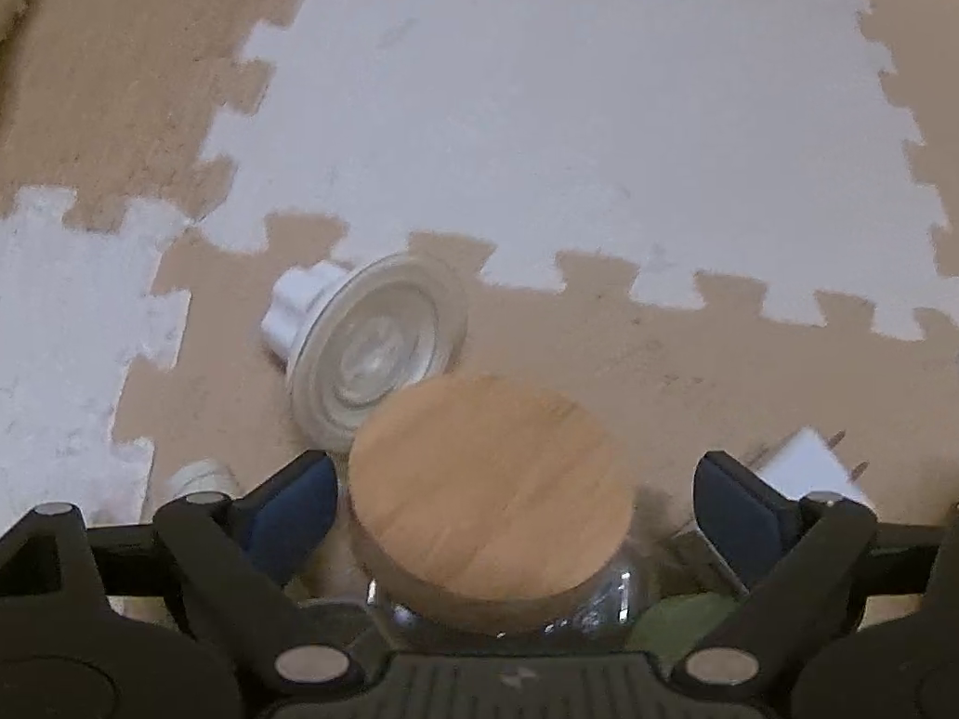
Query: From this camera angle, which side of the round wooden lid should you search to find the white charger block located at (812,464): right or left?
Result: right
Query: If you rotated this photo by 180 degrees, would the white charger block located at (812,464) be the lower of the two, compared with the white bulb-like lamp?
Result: no
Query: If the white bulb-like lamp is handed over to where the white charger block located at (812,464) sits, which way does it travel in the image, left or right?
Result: right
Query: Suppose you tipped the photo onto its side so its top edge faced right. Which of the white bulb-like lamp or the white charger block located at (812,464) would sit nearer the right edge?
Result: the white bulb-like lamp
